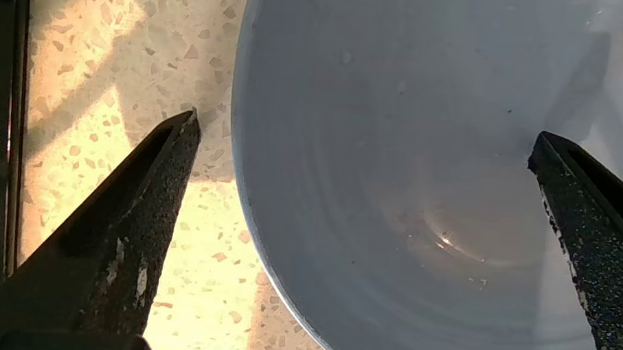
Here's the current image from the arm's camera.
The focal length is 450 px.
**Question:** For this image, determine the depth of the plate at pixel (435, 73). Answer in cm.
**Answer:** The camera is 12.8 centimetres from the plate at pixel (435, 73).

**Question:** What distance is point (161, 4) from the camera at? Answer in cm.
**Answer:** Its depth is about 12.1 centimetres.

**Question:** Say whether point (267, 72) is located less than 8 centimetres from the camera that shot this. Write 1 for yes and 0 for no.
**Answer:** 0

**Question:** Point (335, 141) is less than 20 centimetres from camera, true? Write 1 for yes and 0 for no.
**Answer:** 1

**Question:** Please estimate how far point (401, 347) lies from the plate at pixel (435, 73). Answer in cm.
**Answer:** About 8.9 centimetres.

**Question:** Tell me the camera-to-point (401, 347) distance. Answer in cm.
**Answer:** The camera is 14.6 centimetres from point (401, 347).

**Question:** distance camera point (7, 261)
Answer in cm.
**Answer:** It's 14.7 centimetres away.

